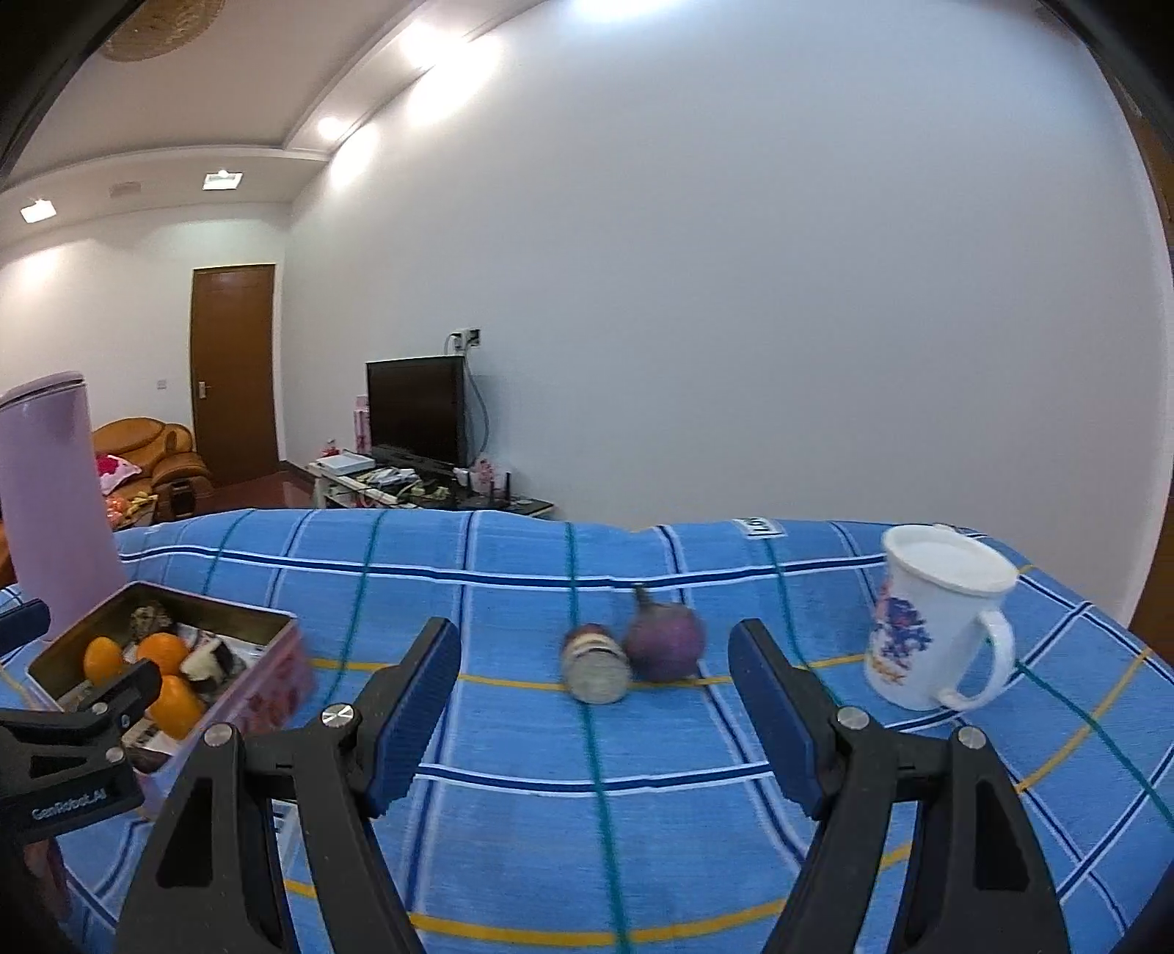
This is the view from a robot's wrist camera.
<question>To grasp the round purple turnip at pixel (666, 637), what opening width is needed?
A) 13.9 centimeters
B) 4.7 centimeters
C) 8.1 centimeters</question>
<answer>B)</answer>
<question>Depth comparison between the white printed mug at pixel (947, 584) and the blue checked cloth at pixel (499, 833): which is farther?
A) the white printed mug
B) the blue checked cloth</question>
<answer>A)</answer>
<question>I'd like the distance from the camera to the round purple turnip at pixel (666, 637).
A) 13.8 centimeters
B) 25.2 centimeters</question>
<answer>B)</answer>
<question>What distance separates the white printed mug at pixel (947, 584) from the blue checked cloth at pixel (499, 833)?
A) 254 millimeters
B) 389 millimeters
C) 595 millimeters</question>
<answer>A)</answer>
